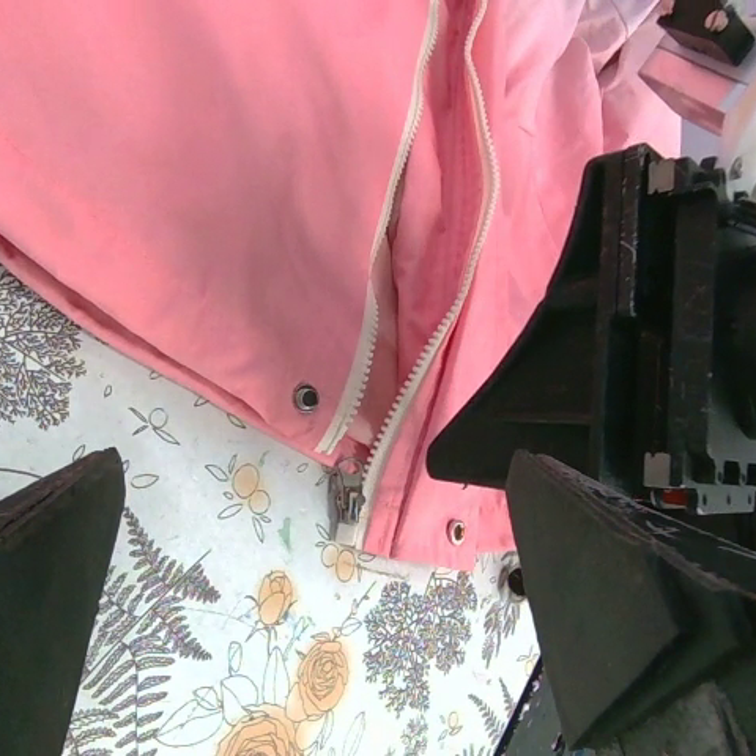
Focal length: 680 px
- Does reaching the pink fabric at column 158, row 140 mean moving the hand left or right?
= left
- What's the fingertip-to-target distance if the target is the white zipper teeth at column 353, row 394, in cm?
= 11.0
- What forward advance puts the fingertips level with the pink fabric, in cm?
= 11.1
